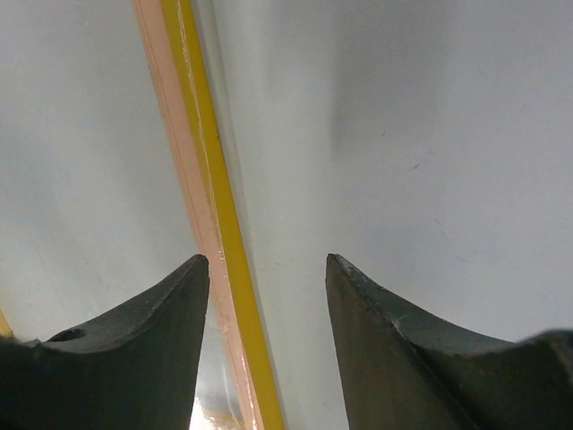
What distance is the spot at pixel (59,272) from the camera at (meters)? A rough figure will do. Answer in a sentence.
Measured from the camera, the spot at pixel (59,272) is 0.30 meters away.
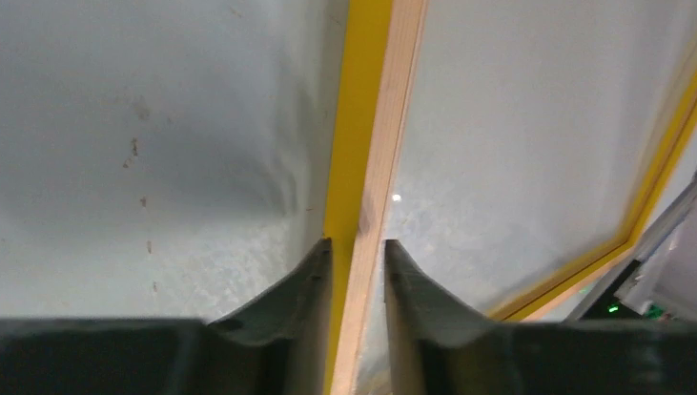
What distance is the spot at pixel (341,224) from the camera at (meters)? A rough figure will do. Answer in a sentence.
Measured from the camera, the spot at pixel (341,224) is 0.15 meters away.
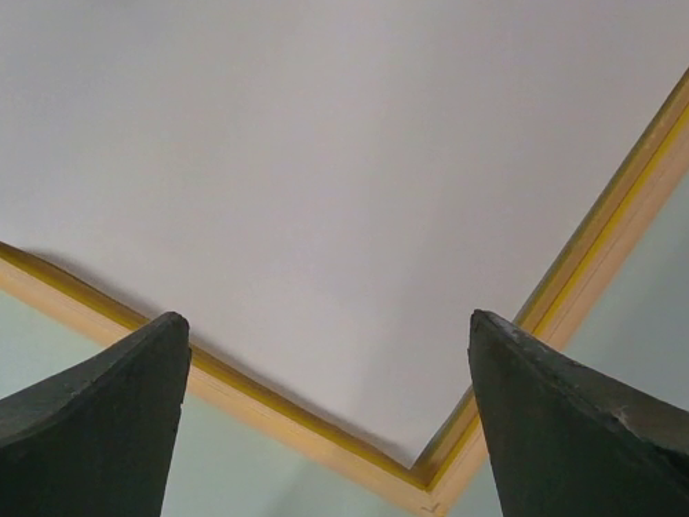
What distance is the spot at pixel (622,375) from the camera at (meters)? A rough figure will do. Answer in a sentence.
Measured from the camera, the spot at pixel (622,375) is 0.33 meters away.
